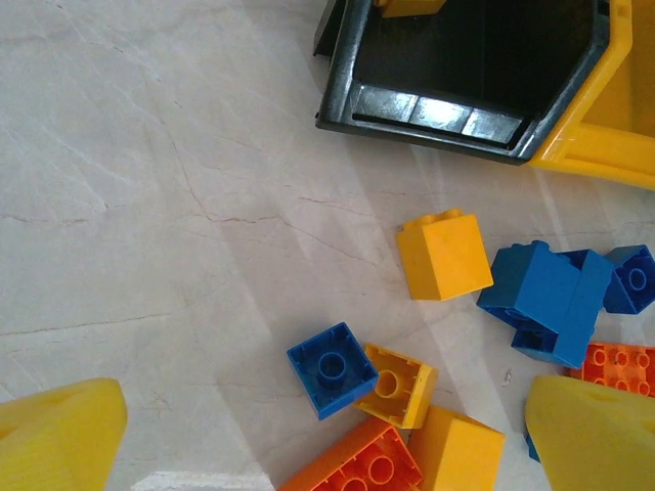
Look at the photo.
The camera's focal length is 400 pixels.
Q1. Mirror this picture across its horizontal midline: is the black bin at (429,114) now right or left of centre?
A. right B. left
A1. A.

Q2. Rotate the picture 90 degrees anticlockwise: which edge, top or bottom, is the yellow lego at (445,253) now closer to?
A. top B. bottom
A2. A.

Q3. Going to the yellow lego at (445,253) after the blue lego at (331,368), would the gripper head left or right?
A. left B. right
A3. B.

Q4. To hold on to the part of the black bin at (429,114) with a single half-width crop, which side should I cut away, left or right?
A. right B. left
A4. B.

